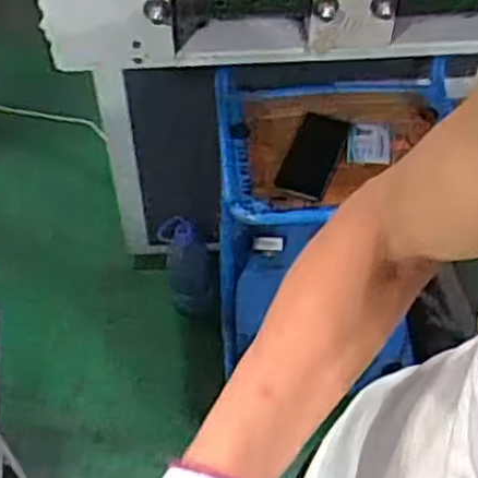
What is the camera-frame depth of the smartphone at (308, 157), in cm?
116.4
